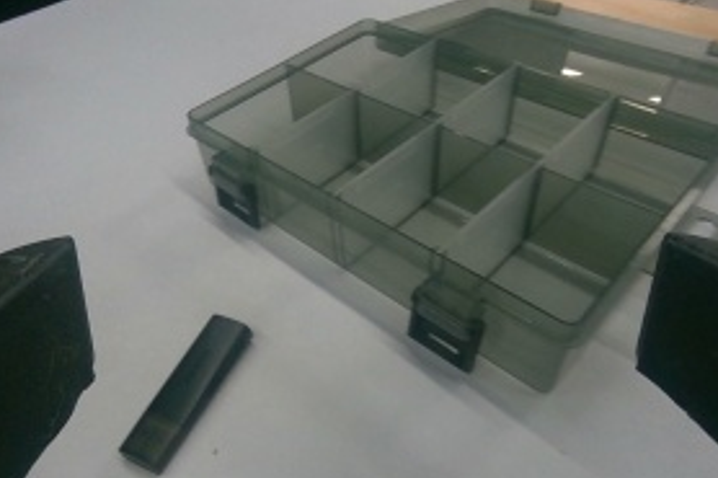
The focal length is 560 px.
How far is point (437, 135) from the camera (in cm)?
24.3
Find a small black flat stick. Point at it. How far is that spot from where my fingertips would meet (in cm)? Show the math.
Where the fingertips would meet: pixel (368, 298), depth ≈ 11.2 cm
Small black flat stick: pixel (189, 391), depth ≈ 19.5 cm
Forward = object depth - fingertip depth = 19.5 - 11.2 = 8.3 cm
Right of the fingertips ≈ -5.6 cm
Down from the fingertips ≈ 3.7 cm
Distance = sqrt(forward^2 + right^2 + down^2) = sqrt(8.3^2 + (-5.6)^2 + 3.7^2) = 10.7 cm
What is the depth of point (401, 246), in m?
0.20
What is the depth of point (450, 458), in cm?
17.6
